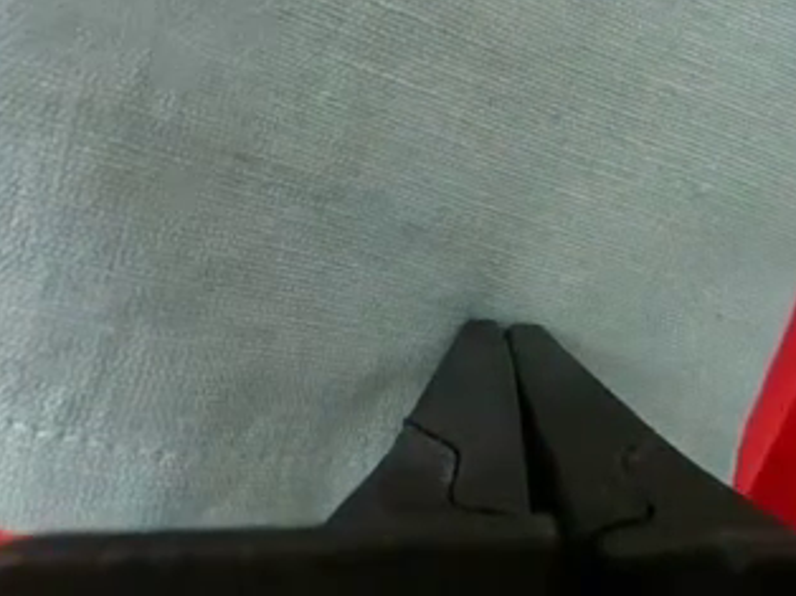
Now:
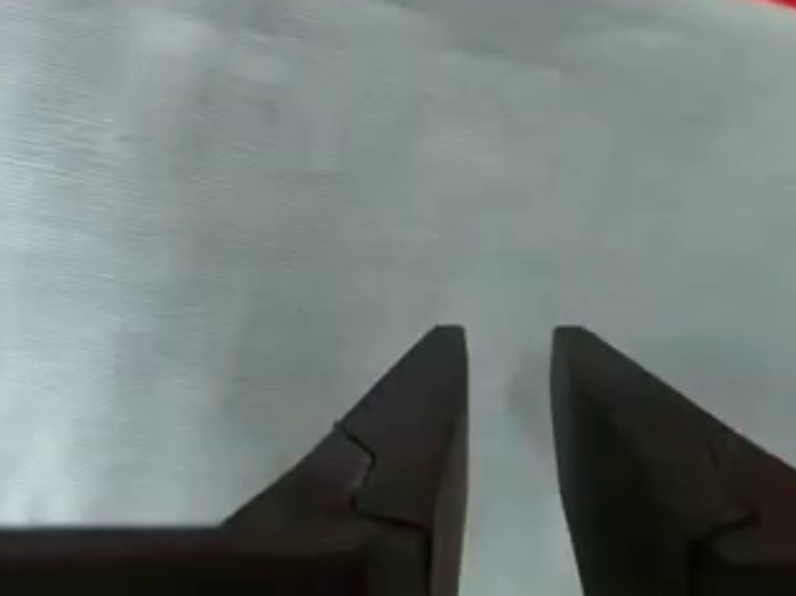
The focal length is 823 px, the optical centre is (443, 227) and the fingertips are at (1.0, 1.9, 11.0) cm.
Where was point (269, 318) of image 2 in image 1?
[171, 78]
